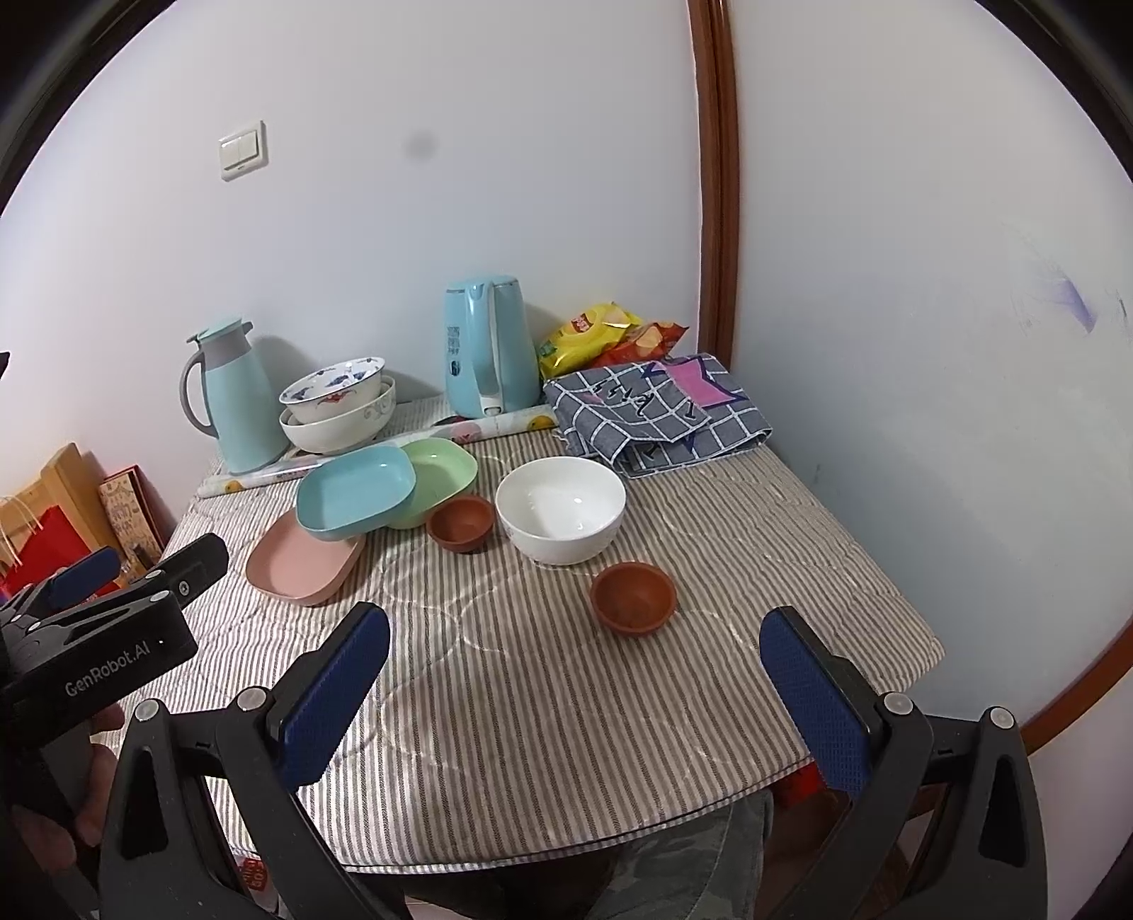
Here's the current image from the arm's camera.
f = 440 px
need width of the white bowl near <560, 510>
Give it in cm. 12.1
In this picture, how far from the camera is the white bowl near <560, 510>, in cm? 45.2
